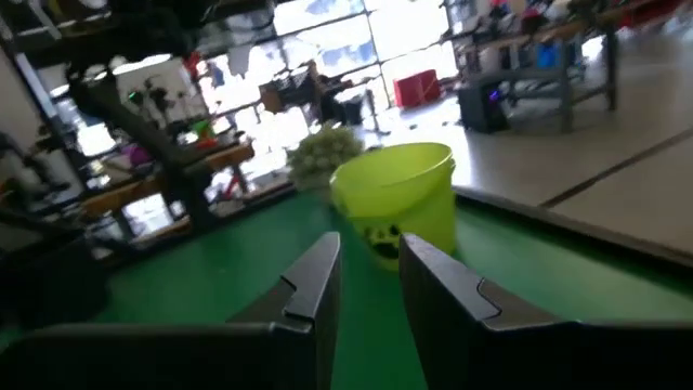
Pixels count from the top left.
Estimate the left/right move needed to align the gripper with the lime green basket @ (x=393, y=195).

3.5 centimeters right or so.

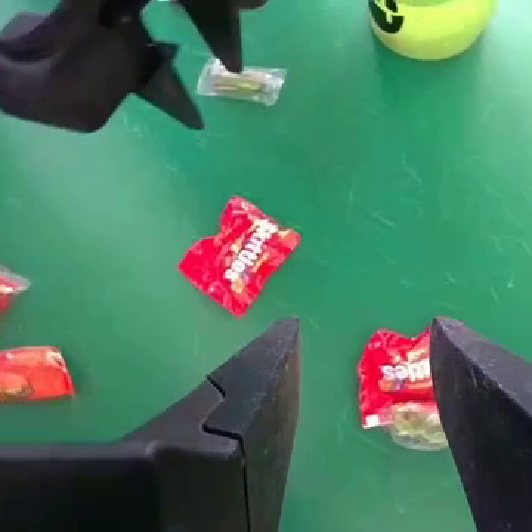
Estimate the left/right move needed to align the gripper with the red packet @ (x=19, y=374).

24.0 centimeters left or so.

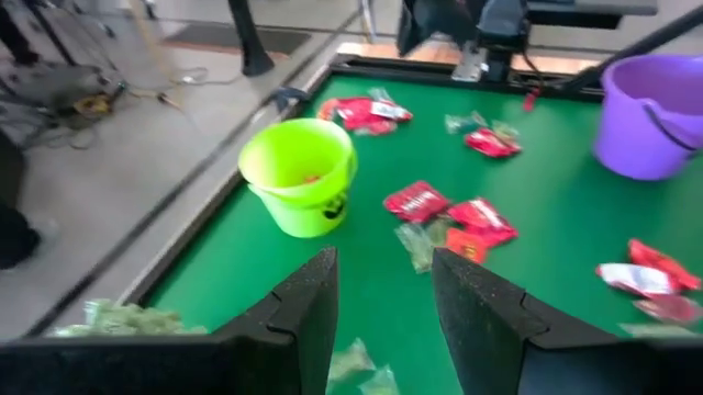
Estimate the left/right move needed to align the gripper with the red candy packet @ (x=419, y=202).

8.4 centimeters right or so.

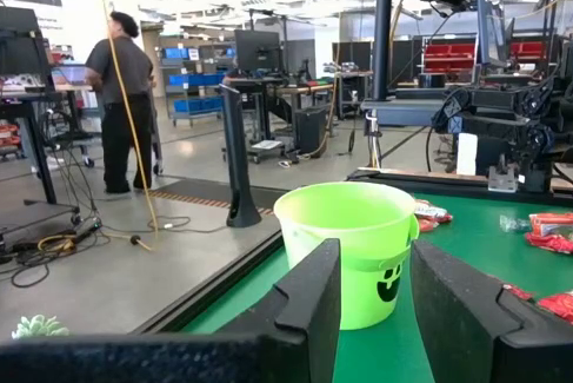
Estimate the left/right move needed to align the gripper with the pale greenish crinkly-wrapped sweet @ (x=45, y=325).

15.3 centimeters left or so.

